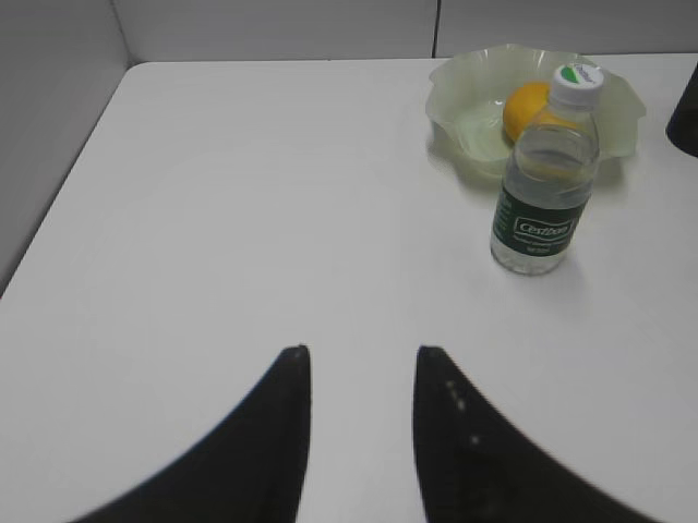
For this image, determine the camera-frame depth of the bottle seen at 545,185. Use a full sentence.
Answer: The z-distance from the camera to the bottle seen at 545,185 is 15.1 in.
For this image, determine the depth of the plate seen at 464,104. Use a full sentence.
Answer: The z-distance from the camera to the plate seen at 464,104 is 23.4 in.
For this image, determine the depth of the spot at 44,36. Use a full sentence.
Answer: The z-distance from the camera to the spot at 44,36 is 20.0 in.
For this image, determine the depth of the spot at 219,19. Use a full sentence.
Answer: The z-distance from the camera to the spot at 219,19 is 26.3 in.
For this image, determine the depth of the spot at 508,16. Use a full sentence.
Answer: The z-distance from the camera to the spot at 508,16 is 26.4 in.
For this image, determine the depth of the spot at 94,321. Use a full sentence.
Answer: The z-distance from the camera to the spot at 94,321 is 16.7 in.
